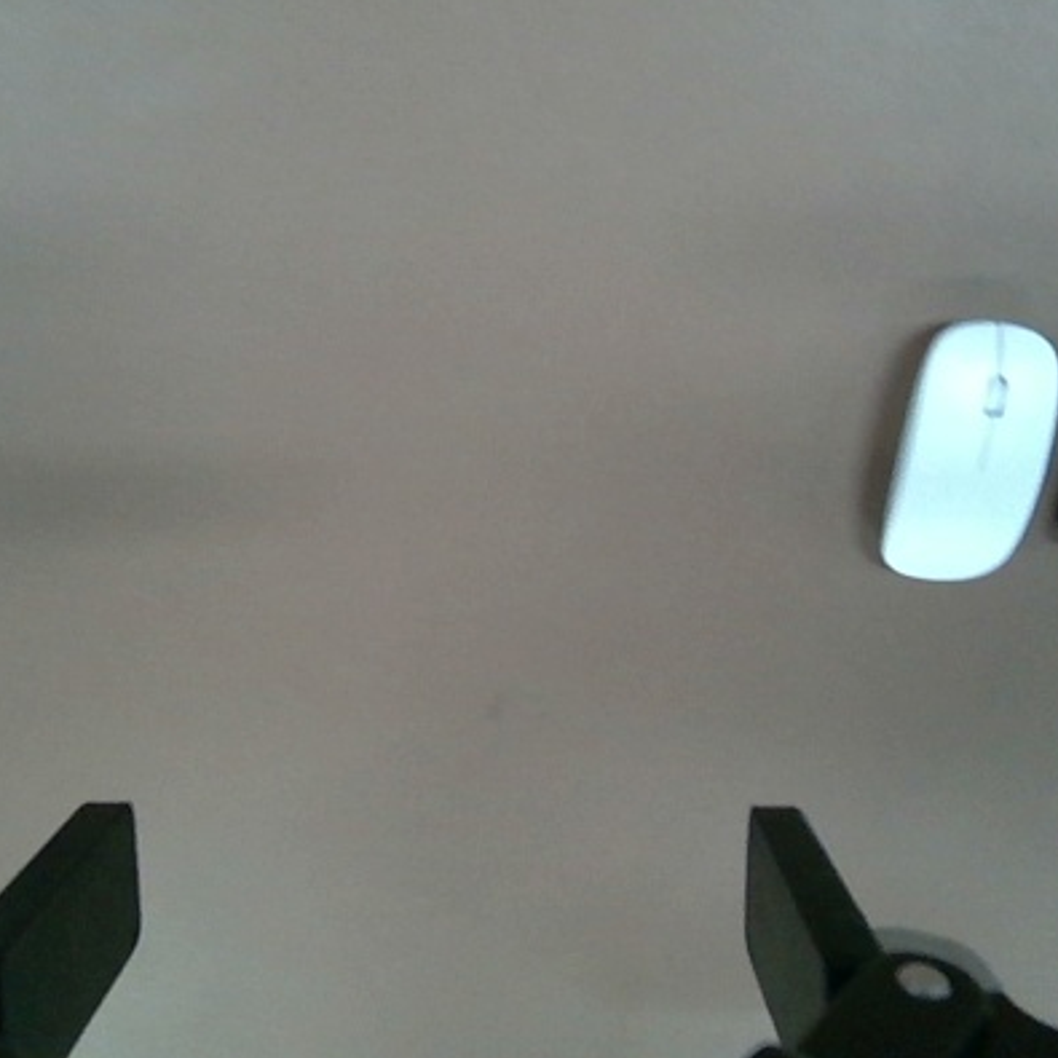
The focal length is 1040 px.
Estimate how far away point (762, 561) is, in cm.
45.4
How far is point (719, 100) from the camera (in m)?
0.39
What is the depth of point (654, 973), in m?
0.53
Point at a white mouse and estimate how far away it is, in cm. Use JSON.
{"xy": [989, 389], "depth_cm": 40.9}
